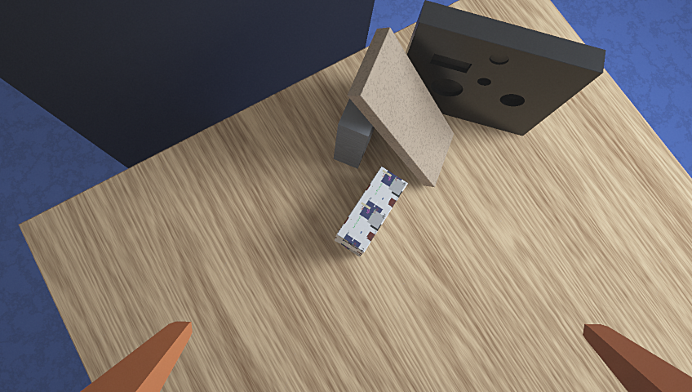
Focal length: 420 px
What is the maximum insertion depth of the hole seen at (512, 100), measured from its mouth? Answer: ~12 mm.
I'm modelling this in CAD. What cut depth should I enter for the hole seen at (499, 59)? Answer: ~3 mm.
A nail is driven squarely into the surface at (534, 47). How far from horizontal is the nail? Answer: ~90 deg.
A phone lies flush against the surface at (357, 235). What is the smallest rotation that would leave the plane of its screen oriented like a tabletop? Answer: ~0 deg.
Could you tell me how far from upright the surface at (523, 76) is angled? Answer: ~0 deg.
